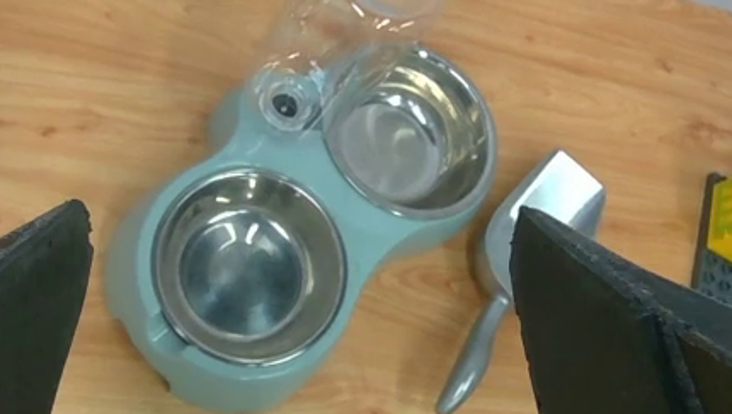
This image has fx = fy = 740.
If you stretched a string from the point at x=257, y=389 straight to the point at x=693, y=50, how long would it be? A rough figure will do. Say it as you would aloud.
fifty-five centimetres
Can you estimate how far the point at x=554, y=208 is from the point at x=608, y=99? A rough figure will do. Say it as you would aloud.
fifteen centimetres
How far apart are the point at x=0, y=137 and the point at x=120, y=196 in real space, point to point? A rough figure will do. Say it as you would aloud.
nine centimetres
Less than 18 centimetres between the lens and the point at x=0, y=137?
no
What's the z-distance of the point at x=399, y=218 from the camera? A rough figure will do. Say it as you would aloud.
forty-nine centimetres
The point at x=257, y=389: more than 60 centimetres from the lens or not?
no
